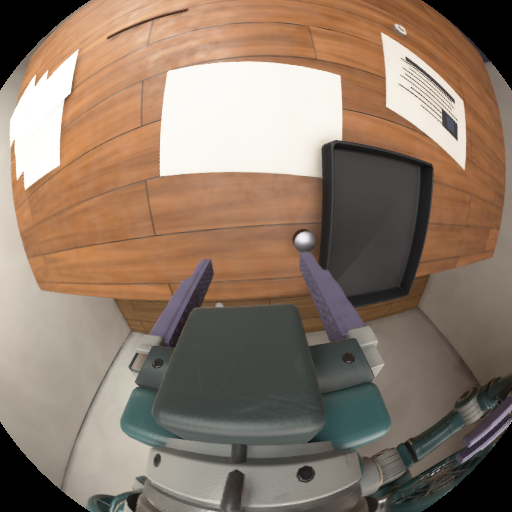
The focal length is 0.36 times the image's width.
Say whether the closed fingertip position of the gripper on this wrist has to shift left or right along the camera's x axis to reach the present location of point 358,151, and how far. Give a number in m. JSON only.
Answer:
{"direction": "right", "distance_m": 0.181}

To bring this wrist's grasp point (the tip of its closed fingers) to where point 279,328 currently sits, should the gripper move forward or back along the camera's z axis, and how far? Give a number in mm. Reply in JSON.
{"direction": "back", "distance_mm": 128}

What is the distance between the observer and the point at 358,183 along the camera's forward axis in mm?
280

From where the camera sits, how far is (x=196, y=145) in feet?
0.844

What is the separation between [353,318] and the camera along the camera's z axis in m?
0.079

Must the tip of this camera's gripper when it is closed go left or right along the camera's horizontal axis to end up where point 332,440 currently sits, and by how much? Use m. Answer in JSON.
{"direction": "right", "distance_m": 0.019}

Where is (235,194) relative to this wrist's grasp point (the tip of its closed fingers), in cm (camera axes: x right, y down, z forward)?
(-3.4, -11.1, 12.9)

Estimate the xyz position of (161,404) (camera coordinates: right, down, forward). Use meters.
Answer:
(-0.017, 0.027, 0.022)

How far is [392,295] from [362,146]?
34.3 centimetres

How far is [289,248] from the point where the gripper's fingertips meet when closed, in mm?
183

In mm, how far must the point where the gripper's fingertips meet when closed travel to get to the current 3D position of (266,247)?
172

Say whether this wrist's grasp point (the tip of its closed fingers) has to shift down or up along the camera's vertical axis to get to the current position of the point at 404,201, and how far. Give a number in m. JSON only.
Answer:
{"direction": "up", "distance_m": 0.123}

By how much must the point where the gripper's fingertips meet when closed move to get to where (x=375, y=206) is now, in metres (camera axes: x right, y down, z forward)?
(0.233, -0.104, 0.128)

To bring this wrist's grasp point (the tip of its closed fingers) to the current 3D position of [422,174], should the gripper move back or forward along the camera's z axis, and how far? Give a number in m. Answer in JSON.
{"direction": "forward", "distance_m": 0.086}

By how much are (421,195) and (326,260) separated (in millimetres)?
284

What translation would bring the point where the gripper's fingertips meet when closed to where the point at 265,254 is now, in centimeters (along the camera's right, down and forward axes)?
(1.8, -1.0, 17.5)

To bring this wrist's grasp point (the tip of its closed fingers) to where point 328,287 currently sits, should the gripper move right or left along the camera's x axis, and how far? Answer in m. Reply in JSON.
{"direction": "right", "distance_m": 0.045}

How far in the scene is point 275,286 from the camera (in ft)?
1.223

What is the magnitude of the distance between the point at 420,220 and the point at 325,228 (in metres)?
0.255

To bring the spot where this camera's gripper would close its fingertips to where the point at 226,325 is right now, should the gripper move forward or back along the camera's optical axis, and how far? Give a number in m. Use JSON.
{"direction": "back", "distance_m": 0.126}
